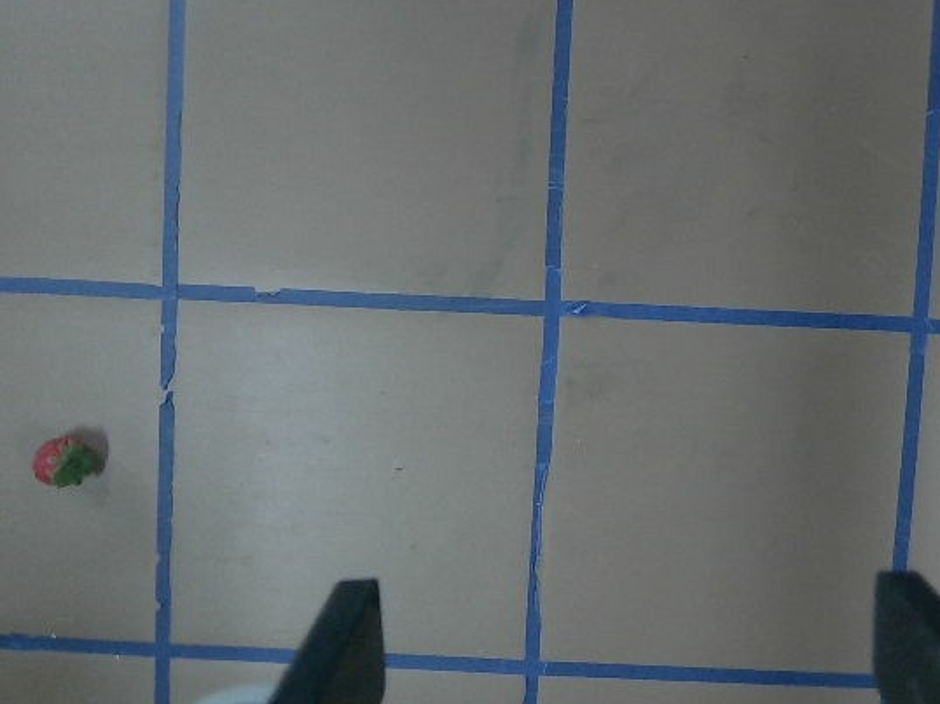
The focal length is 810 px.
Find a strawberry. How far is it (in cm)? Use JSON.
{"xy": [63, 458], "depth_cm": 49.8}
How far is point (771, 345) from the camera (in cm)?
52.2
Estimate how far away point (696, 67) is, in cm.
51.0
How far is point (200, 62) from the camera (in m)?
0.508
